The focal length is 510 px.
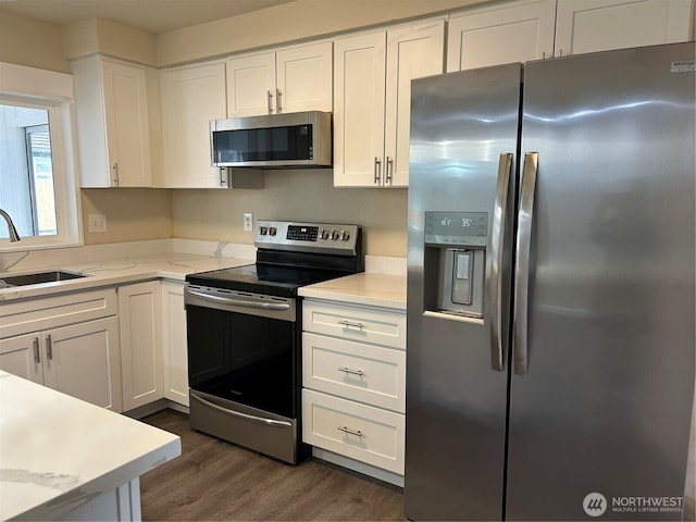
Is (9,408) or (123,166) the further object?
(123,166)

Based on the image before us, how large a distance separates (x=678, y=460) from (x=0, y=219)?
11.1ft

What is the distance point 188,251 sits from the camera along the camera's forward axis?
3.62m

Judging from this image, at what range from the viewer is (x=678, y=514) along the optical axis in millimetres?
1460

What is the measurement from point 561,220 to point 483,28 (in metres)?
1.00

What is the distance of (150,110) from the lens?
127 inches

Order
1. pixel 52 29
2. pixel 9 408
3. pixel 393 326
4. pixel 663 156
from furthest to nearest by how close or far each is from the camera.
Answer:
pixel 52 29 → pixel 393 326 → pixel 663 156 → pixel 9 408

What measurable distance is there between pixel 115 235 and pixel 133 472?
2866 mm

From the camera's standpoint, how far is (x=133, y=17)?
9.39 ft

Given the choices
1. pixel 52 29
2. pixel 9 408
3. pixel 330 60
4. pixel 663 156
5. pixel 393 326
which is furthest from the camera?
pixel 52 29

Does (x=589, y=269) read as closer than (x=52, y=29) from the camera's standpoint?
Yes

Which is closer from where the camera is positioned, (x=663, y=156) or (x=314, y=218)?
(x=663, y=156)

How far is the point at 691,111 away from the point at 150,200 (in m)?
3.19

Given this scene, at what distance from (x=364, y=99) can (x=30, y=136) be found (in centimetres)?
206

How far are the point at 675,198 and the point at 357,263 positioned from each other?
1634 millimetres

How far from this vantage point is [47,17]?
287cm

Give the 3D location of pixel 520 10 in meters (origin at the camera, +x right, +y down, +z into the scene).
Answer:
(0.68, -0.99, 1.99)

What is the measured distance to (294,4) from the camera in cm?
257

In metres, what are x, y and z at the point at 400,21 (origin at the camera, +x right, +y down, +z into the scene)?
(0.24, -1.08, 2.28)

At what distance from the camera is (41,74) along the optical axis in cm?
291

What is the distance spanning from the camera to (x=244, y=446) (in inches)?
102

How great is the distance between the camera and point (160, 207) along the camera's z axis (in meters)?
3.62

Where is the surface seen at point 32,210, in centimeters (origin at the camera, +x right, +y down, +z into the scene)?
(-190, -30, 305)
